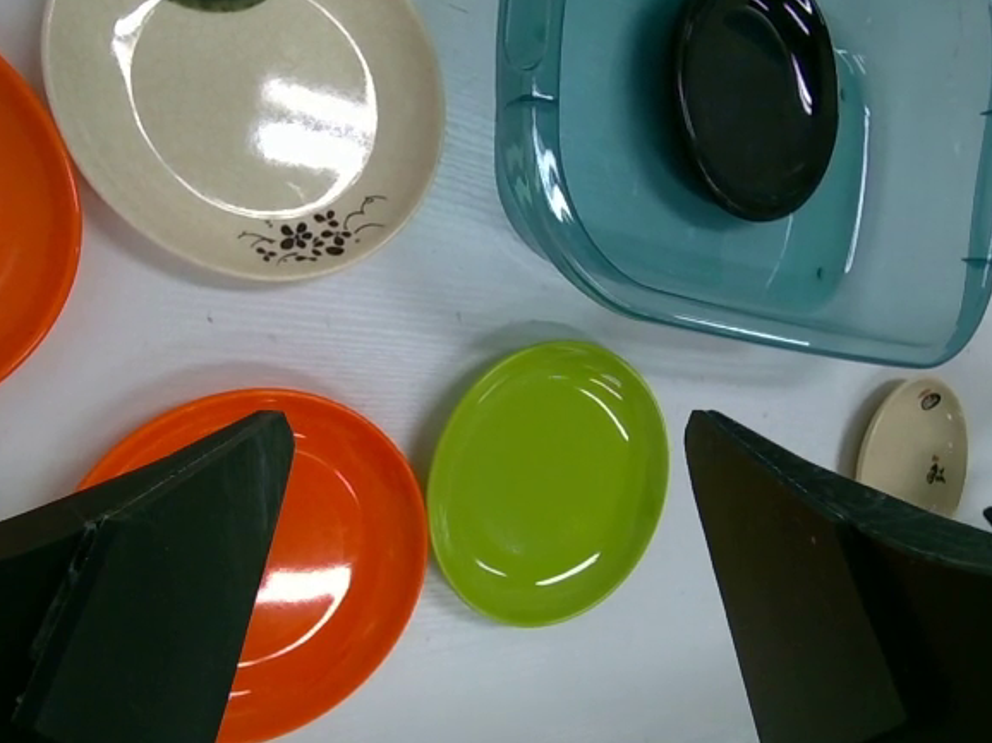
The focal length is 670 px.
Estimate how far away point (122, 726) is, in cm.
8.8
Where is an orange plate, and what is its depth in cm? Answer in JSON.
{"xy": [347, 555], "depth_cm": 30.9}
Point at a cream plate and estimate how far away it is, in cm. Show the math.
Position in the image: (249, 105)
Edge pixels: (52, 104), (443, 104)
Size in the image = 443 - 52 = 391 px
Physical size ≈ 15.0 cm
Distance from the camera = focal length * physical size / size in the image = 670 * 15.0 / 391 = 25.7 cm
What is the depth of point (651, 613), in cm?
41.4
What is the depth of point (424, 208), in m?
0.318
